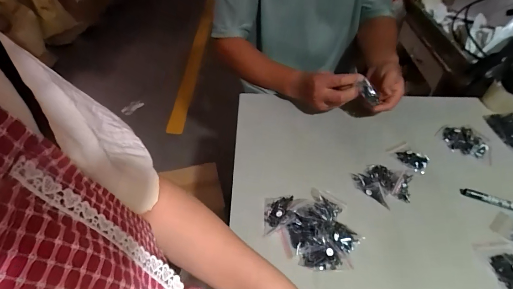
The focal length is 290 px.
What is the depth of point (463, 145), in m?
0.612
